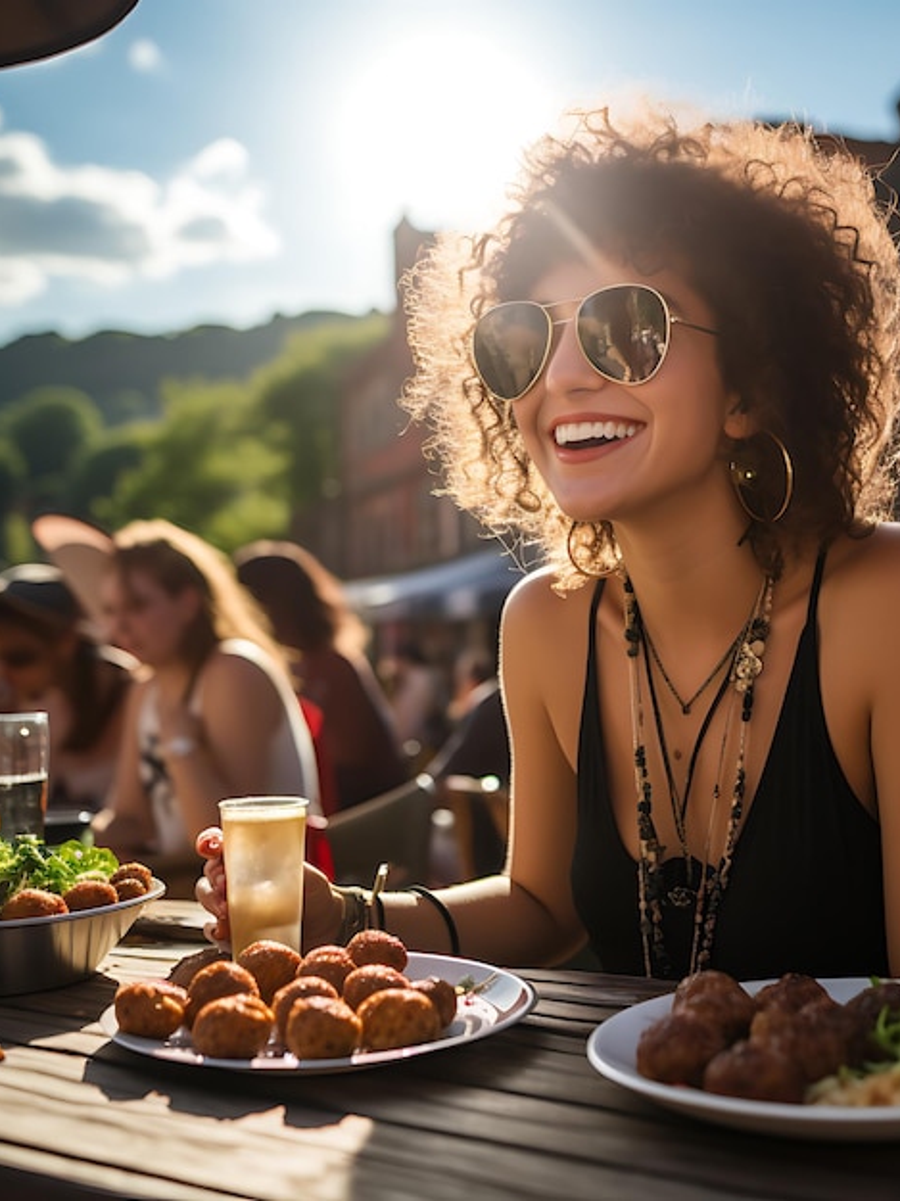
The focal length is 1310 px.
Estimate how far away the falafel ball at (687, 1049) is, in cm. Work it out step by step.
Opposite edges: (636, 1047), (725, 1047)
Physical size ≈ 8.9 cm
Size in pixels = 725 − 636 = 89 px
Distance from the camera = focal length × physical size ÷ size in pixels = 1310 × 8.9 ÷ 89 = 131.0 cm
